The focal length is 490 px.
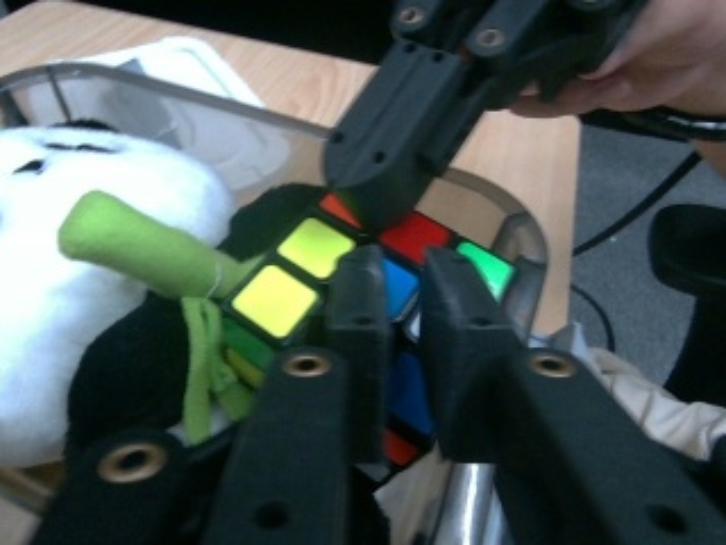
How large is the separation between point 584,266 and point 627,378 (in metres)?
0.867

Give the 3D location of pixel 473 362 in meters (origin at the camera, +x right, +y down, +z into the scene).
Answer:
(0.017, 0.014, 0.077)

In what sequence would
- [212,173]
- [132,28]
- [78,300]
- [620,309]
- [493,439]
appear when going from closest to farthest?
[493,439] → [78,300] → [212,173] → [132,28] → [620,309]

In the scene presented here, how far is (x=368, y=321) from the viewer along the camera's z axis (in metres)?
0.079

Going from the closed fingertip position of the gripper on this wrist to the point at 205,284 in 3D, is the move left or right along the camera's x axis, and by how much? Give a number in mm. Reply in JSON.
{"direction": "left", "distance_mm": 52}

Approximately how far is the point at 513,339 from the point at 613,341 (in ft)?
3.569

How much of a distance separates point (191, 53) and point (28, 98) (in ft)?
0.964

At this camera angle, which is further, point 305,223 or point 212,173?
point 212,173

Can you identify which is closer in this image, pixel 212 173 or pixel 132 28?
pixel 212 173

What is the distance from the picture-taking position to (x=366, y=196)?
111 millimetres

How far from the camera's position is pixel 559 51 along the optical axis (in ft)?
0.371

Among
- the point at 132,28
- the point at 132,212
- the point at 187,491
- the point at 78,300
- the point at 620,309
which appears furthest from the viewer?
the point at 620,309

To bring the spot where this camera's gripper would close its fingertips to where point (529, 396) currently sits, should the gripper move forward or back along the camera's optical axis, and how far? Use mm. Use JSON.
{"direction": "back", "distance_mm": 47}

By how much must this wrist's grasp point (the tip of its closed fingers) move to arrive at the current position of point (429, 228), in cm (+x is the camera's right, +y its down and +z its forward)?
(0.8, -1.8, 1.0)

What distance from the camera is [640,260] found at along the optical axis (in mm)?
1188

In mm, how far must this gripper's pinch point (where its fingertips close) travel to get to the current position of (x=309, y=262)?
28

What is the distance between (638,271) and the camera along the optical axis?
1.167 meters

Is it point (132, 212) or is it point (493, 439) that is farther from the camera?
point (132, 212)

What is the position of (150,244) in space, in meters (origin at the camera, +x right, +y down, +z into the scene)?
(-0.053, -0.007, 0.121)

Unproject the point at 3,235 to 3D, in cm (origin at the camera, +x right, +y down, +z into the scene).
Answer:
(-11.0, -1.1, 14.6)

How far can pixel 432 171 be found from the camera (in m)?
0.119

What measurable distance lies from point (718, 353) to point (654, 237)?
113 millimetres

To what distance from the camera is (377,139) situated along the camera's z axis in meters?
0.109

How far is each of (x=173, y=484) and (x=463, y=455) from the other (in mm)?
47

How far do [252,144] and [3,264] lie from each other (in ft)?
0.351

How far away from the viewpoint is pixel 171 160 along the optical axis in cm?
18.4

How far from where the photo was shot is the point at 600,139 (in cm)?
144.7
